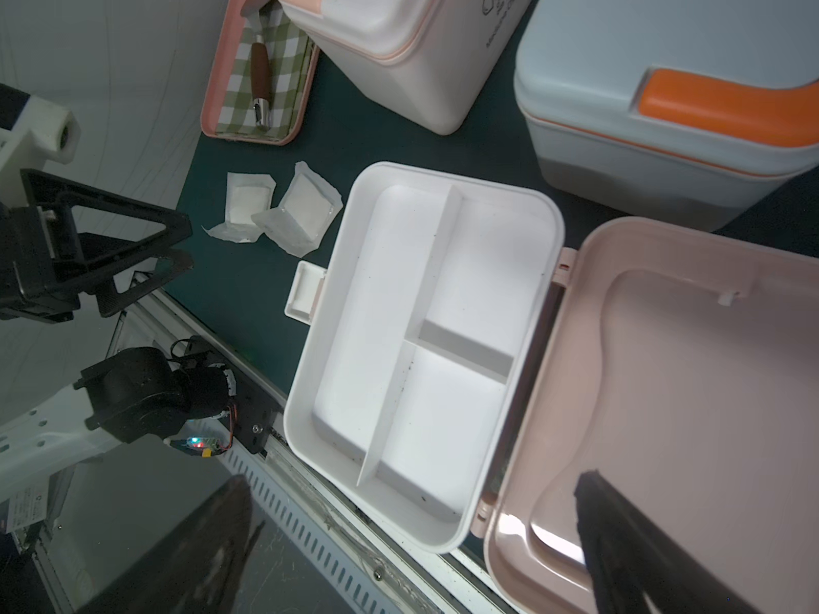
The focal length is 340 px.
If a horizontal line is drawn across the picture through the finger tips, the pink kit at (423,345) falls above it.
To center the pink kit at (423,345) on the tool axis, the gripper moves 1.1 centimeters right and 5.0 centimeters down.
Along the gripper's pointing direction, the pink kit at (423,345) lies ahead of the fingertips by 14.7 centimeters.
